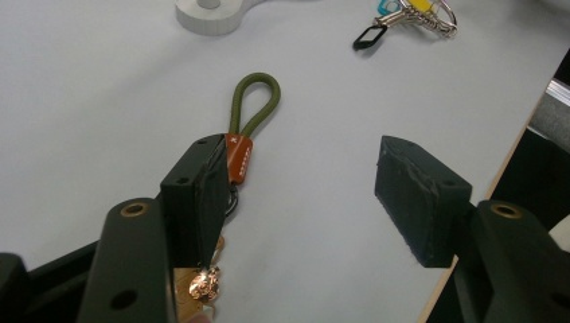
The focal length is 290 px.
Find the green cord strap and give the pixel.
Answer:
[243,127]

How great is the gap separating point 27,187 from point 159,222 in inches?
6.27

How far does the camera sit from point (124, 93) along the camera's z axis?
213mm

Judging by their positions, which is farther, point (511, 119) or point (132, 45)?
point (511, 119)

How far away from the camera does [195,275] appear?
158 millimetres

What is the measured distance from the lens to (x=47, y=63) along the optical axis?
215 mm

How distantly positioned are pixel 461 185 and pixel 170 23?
26.4cm

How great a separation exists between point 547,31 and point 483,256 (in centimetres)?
43.6

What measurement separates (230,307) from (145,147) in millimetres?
116

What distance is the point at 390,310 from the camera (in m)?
0.172

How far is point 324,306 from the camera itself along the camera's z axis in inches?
6.60

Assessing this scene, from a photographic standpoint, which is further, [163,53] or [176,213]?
[163,53]

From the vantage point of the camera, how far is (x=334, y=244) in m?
0.186

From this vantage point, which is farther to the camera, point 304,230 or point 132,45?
point 132,45

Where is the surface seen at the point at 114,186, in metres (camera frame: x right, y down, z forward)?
(-0.106, 0.015, 0.180)

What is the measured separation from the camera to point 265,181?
0.199 m

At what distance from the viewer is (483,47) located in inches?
12.35

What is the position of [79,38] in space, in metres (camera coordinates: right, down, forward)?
(-0.164, -0.098, 0.231)
